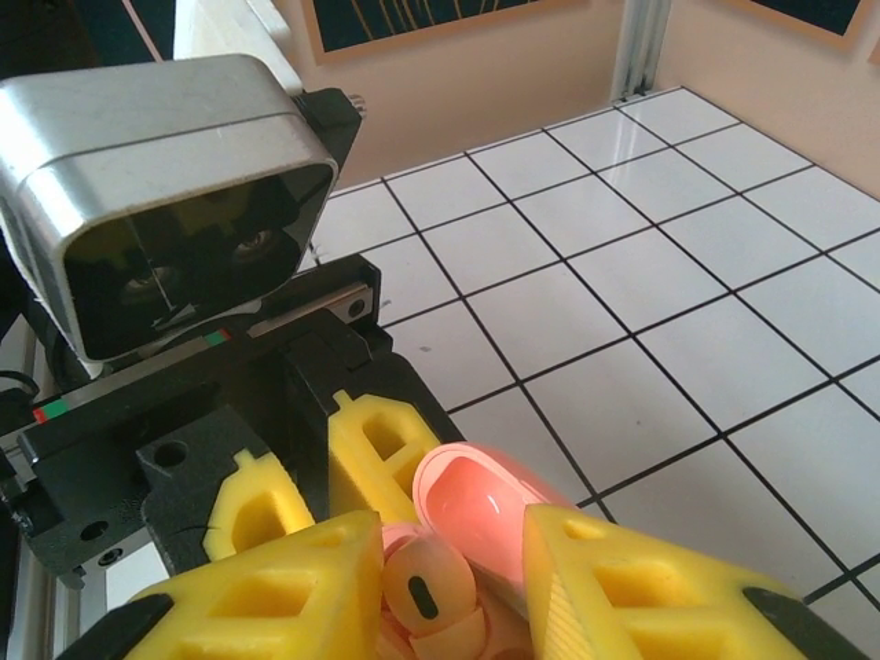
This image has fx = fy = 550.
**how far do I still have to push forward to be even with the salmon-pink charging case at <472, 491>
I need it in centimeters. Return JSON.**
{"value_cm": 1.1}

